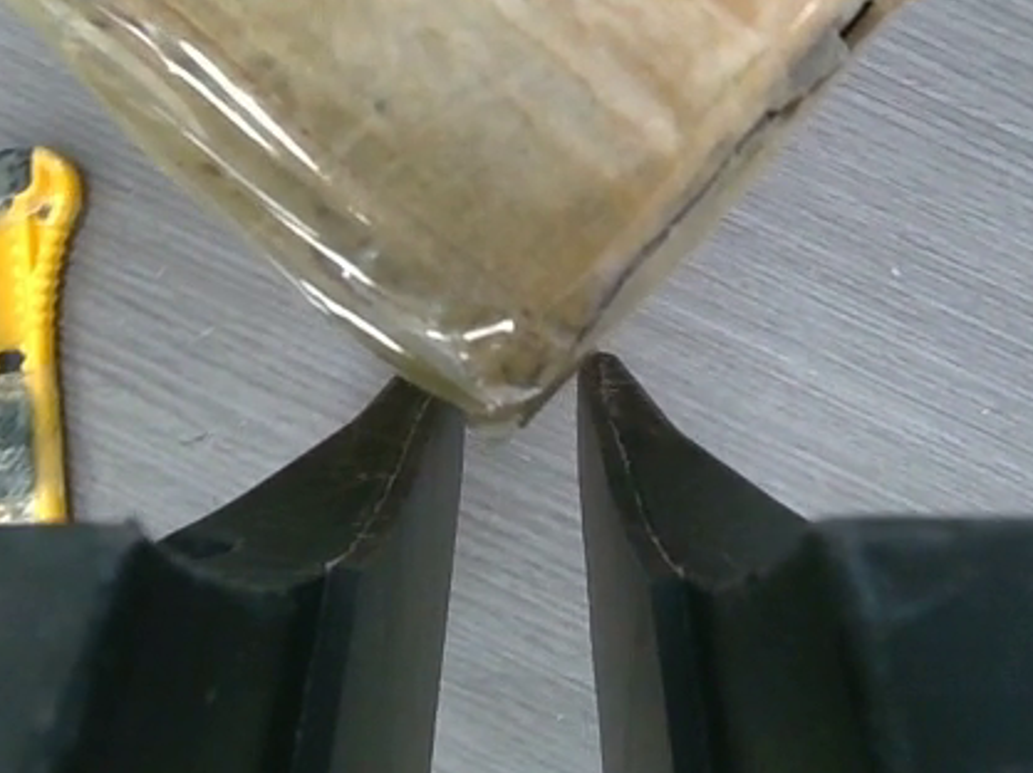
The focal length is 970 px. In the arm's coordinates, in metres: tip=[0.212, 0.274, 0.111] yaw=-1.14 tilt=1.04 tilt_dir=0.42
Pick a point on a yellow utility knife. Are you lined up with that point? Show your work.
Yellow utility knife: at (11, 214)
Spot straight below the gripper: (511, 399)
Error right in the image ≈ -0.122 m
Error up in the image ≈ 0.043 m
Image right, in the arm's axes = (cos(yaw), sin(yaw)) = (cos(-1.14), sin(-1.14)) = (0.418, -0.909)
Image up, in the arm's axes = (-sin(yaw), cos(yaw)) = (0.909, 0.418)
Move = error right * image right + error up * image up = -0.122 * (0.418, -0.909) + 0.043 * (0.909, 0.418) = (-0.012, 0.129) m
Target = tip + move = (0.212, 0.274) + (-0.012, 0.129) = (0.200, 0.403) m
Length of the move = sqrt((-0.012)^2 + 0.129^2) = 0.130 m
Lined up (within 0.02 m)? 0.130 >= 0.02, so no
